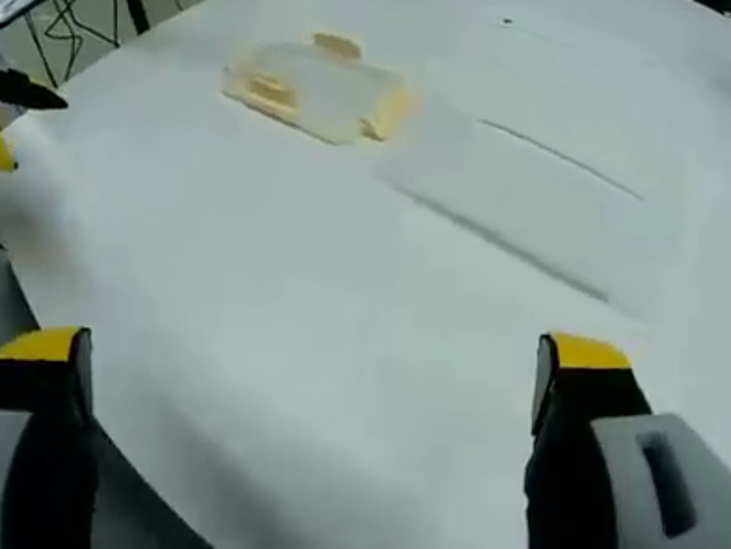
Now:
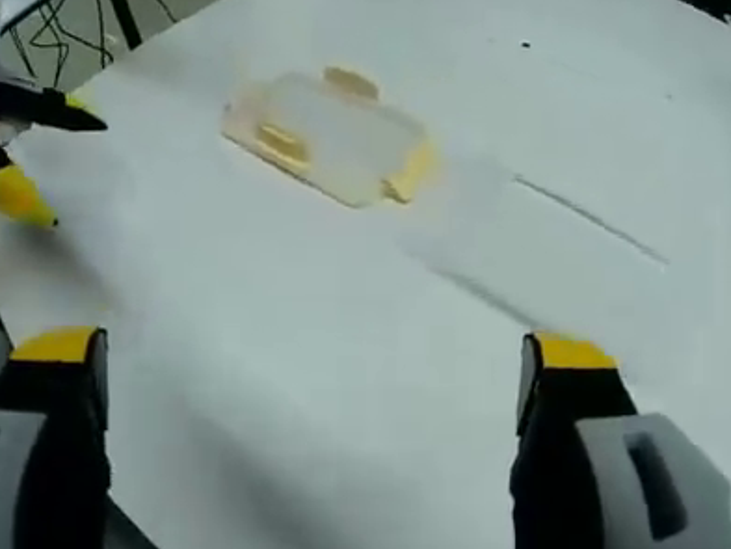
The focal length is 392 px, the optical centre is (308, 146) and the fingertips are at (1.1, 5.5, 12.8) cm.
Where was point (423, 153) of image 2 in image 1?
[399, 99]
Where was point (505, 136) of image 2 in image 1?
[481, 91]
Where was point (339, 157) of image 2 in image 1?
[323, 103]
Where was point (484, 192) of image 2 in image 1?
[457, 133]
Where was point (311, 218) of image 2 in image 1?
[294, 152]
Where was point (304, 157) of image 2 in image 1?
[290, 102]
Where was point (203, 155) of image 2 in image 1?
[200, 108]
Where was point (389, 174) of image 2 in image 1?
[369, 116]
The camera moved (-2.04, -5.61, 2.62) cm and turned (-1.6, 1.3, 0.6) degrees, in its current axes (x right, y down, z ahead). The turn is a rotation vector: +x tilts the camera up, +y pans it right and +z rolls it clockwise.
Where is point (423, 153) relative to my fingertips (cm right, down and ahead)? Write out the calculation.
Same point in image 1: (399, 99)
Lens distortion: small
Corrected for the turn = (399, 99) rotated by (1.6, -1.3, -0.6) degrees = (389, 87)
Disparity in y = 87 − 153 = -66 px
Pixels from centre = 87 − 146 = -59 px
Depth = (focal length × move down − pixels from centre × move ahead) ÷ disparity = (392 × (-5.61) − (-59) × 2.62) ÷ (-66) = (-2199.12 − (-154.58)) ÷ (-66) = -2044.54 ÷ (-66) = 31.0 cm
Right of the camera ≈ 9.3 cm
Down from the camera ≈ 0.6 cm
Offset = (right, down, depth) − fingertips = (9.3, 0.6, 31.0) − (1.1, 5.5, 12.8) = (8.2, -4.9, 18.2) cm
Would the fingertips close on that exact spot? no
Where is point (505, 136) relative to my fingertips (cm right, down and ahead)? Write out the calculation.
Same point in image 1: (481, 91)
Lens distortion: too large to triangulate
Depth ≈ 32.1 cm
Right of the camera ≈ 17.6 cm
Down from the camera ≈ -0.8 cm
Offset = (right, down, depth) − fingertips = (17.6, -0.8, 32.1) − (1.1, 5.5, 12.8) = (16.5, -6.3, 19.3) cm
Would the fingertips close on that exact spot? no
